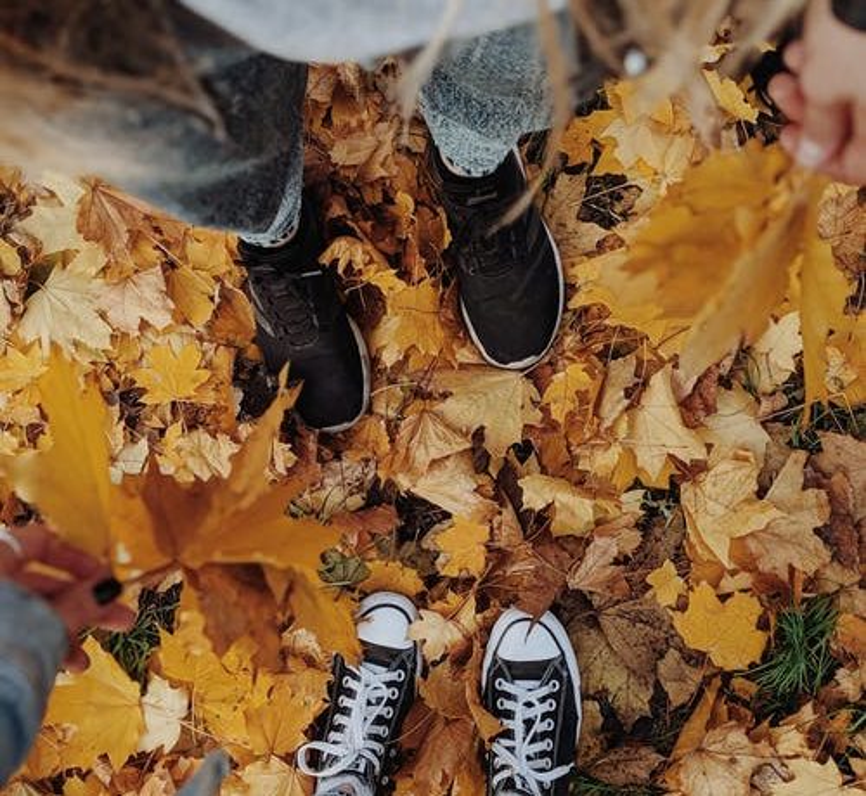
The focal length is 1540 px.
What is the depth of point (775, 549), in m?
1.723
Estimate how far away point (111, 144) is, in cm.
113.2
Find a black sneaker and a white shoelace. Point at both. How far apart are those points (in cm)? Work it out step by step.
Black sneaker: pixel (309, 327), depth ≈ 176.9 cm
White shoelace: pixel (355, 724), depth ≈ 179.1 cm
Offset in the image plane ≈ 46.3 cm
Depth offset = 179.1 - 176.9 = 2.2 cm
Distance = sqrt(offset in the image plane^2 + depth offset^2) = sqrt(46.3^2 + 2.2^2) = 46.4 cm
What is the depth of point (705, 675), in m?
1.752
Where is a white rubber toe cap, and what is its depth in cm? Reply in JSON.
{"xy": [387, 620], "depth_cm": 180.4}
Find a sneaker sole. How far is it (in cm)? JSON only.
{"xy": [558, 317], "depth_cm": 179.9}
